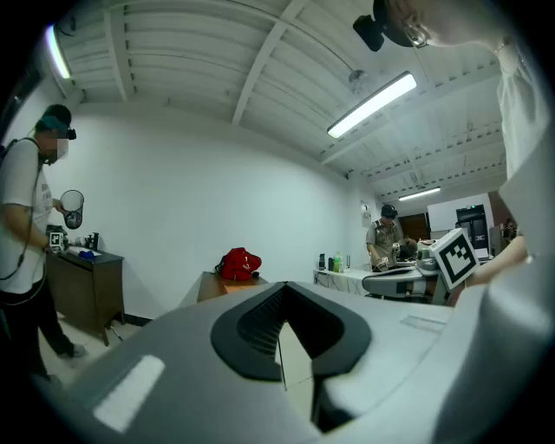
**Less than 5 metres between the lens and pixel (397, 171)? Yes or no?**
yes

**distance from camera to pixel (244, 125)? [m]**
approx. 1.67 metres

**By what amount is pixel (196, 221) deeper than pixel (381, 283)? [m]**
approx. 1.06 metres

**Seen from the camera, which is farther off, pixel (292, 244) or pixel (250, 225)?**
pixel (292, 244)

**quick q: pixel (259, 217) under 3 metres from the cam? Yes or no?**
yes

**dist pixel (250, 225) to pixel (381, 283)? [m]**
approx. 1.44 metres

